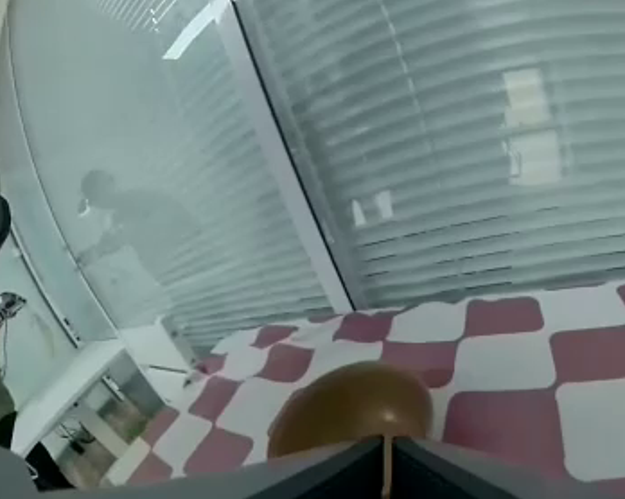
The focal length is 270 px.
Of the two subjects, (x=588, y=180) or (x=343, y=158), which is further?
(x=343, y=158)

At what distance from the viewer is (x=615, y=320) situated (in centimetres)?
13.7

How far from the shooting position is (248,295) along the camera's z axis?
0.53 metres

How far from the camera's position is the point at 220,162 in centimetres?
42.9

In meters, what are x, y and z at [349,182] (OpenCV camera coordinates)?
(0.043, -0.084, 0.341)

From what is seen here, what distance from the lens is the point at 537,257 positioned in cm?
24.5

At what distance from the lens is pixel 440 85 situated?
0.25 meters

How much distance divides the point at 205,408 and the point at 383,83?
0.43 m

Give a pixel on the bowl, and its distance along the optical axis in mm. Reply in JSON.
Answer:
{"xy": [349, 404], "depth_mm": 181}

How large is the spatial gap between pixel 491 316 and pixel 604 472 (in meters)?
0.18

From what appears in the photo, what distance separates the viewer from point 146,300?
0.76m

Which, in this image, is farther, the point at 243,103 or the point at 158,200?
the point at 158,200

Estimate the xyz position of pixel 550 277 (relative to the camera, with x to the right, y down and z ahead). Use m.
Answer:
(0.277, 0.020, 0.240)

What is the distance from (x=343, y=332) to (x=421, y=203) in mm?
185

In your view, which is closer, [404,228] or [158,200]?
[404,228]

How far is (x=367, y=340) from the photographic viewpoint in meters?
0.29

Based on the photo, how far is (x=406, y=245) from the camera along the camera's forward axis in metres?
0.33

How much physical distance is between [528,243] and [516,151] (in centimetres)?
10.5
